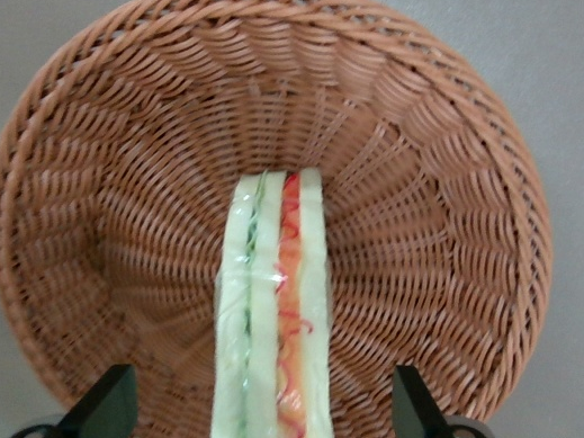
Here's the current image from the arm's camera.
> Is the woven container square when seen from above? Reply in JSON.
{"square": false, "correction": "The woven container is round."}
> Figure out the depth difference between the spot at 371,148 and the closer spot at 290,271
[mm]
About 38 mm
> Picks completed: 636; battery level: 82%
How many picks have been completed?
636 picks have been completed.
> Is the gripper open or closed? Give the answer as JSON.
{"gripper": "open"}
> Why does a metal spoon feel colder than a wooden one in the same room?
Metal conducts heat away from your hand faster than wood does.
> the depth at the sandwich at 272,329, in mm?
About 187 mm
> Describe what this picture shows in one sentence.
A wrapped sandwich with white bread and green and red-orange fillings lies in a round brown wicker basket on a grey surface, with two dark gripper fingers at the bottom edge.
